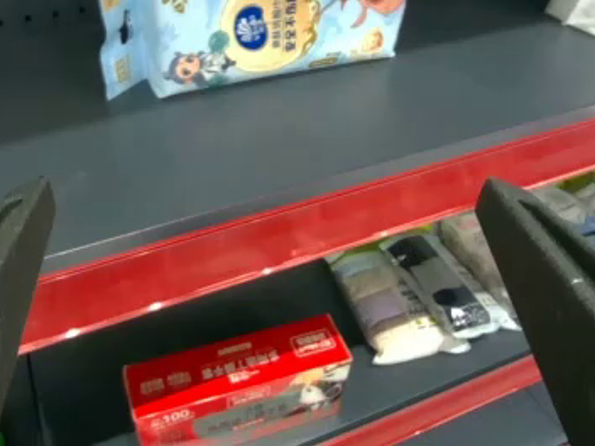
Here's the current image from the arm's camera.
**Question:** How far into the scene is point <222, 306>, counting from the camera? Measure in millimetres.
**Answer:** 802 millimetres.

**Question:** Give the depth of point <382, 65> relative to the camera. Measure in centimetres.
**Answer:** 47.6 centimetres.

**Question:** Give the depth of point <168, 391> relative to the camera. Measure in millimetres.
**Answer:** 566 millimetres.

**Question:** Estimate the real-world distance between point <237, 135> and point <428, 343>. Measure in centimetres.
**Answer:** 48.0 centimetres.

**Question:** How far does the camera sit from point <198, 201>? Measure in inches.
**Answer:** 13.2 inches.

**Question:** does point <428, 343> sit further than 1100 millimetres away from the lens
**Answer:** No.

